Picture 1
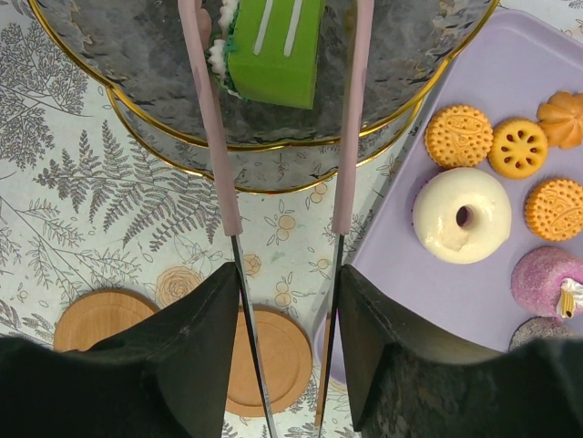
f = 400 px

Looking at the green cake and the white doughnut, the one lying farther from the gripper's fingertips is the white doughnut.
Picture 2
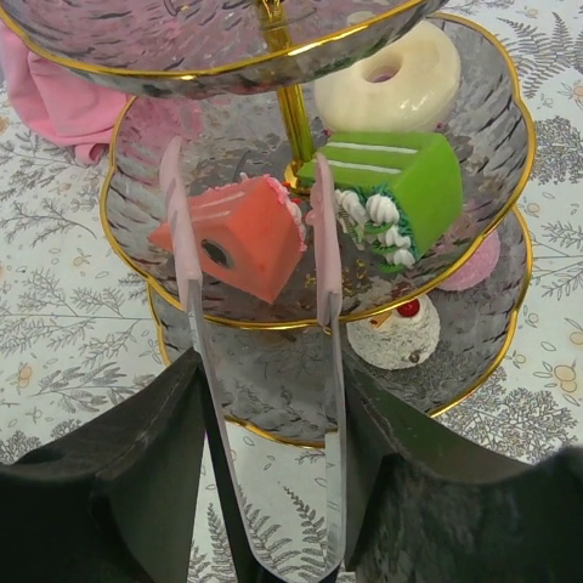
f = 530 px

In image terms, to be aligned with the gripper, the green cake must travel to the left.
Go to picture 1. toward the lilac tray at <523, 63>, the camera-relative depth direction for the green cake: farther
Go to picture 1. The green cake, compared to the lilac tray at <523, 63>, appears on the left side in the image.
